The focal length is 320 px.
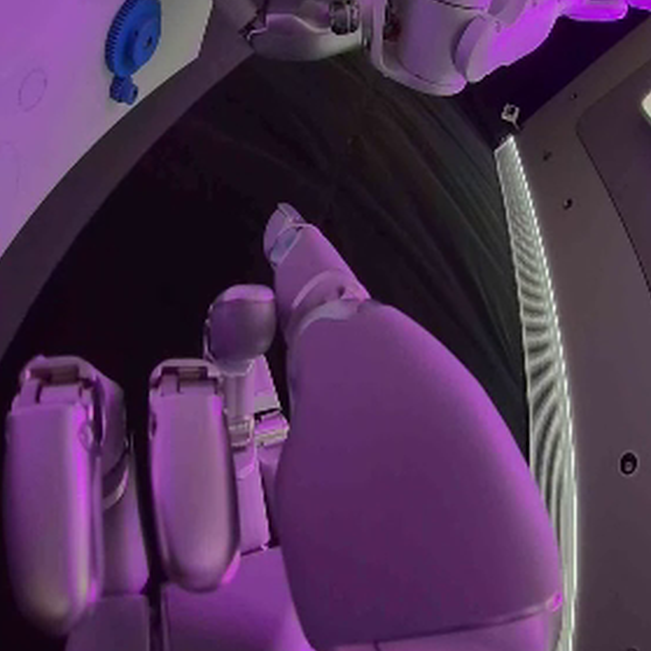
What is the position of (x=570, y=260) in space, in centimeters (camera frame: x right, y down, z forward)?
(143.9, -33.6, 151.5)

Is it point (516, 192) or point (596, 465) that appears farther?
point (516, 192)

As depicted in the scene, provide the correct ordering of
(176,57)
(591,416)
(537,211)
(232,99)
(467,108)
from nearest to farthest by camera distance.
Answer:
(176,57) → (232,99) → (591,416) → (537,211) → (467,108)

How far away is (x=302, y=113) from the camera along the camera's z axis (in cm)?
101.1

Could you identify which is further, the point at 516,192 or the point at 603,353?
the point at 516,192

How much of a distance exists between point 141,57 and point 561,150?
287.4 cm

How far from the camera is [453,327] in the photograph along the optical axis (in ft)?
3.662

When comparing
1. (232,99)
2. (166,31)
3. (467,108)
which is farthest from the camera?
(467,108)

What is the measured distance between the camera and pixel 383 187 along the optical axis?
114.7 cm

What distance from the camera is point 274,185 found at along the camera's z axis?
816mm

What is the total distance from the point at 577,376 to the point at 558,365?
0.384 feet

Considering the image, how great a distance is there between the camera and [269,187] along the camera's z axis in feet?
2.630

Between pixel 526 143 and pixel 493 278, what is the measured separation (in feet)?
5.881

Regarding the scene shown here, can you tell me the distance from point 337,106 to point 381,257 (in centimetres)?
58.7

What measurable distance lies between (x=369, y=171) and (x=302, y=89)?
36.0 centimetres

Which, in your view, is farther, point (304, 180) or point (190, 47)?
point (304, 180)

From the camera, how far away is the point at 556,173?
1.922 m

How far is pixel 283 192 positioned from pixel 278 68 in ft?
1.742

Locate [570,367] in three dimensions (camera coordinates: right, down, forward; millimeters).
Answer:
(1192, 139, 1248)

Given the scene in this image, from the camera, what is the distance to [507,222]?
2.121 metres

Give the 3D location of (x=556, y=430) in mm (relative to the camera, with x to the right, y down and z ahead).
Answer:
(1053, 360, 1164)

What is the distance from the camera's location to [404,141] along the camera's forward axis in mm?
1437

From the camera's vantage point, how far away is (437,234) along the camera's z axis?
4.202 ft
